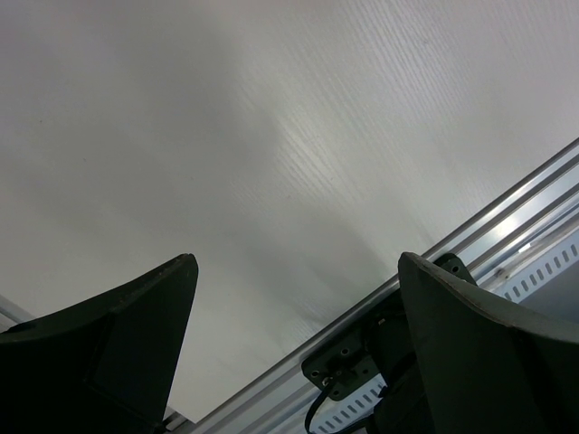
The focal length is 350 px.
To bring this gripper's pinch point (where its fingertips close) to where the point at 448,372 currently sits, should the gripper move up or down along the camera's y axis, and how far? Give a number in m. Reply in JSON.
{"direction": "down", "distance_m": 0.025}

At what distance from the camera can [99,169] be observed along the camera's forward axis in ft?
0.870

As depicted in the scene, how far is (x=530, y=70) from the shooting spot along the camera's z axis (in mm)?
301

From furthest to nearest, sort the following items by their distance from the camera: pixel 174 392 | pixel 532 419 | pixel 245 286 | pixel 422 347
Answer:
pixel 174 392 → pixel 245 286 → pixel 422 347 → pixel 532 419

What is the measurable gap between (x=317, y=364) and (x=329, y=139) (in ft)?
0.765

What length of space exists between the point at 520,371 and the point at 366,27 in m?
0.262

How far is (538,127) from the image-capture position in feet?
1.058

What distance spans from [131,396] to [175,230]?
0.211m

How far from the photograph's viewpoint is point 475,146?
317 millimetres

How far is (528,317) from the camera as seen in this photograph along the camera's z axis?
0.259 ft

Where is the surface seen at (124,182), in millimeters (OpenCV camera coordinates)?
(-131, -27, 272)

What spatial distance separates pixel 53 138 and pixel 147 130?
0.213 feet

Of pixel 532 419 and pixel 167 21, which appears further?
pixel 167 21

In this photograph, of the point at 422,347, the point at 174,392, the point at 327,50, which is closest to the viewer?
the point at 422,347

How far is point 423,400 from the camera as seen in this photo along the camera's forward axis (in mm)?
251

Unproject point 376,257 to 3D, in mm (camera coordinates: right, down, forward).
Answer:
(80, 38, 341)

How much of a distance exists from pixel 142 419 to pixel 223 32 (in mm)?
240

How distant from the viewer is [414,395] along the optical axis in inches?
10.07

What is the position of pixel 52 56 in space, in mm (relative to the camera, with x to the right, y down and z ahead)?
(-162, -108, 234)

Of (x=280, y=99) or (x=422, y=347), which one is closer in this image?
(x=422, y=347)

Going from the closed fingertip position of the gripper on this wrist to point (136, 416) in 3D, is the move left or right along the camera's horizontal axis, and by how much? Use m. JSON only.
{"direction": "left", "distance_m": 0.044}

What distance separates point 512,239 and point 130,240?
36.7 cm

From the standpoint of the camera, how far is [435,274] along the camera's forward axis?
0.371ft

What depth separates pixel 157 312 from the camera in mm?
109

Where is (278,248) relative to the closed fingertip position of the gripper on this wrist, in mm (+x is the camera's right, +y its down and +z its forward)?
(-15, 8, 168)

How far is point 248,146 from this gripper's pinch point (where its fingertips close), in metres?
0.155

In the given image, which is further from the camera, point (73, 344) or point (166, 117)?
point (166, 117)
